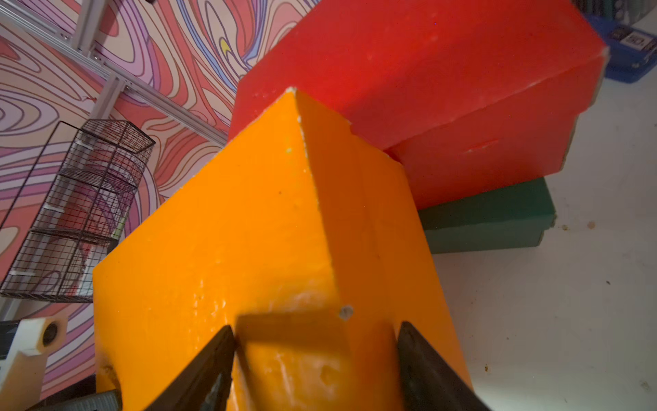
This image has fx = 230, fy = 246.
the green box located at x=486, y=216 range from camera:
22.1 cm
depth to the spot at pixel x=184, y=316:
12.6 cm
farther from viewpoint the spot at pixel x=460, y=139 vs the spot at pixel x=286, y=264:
the spot at pixel x=460, y=139
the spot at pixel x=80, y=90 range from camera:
58.3 cm
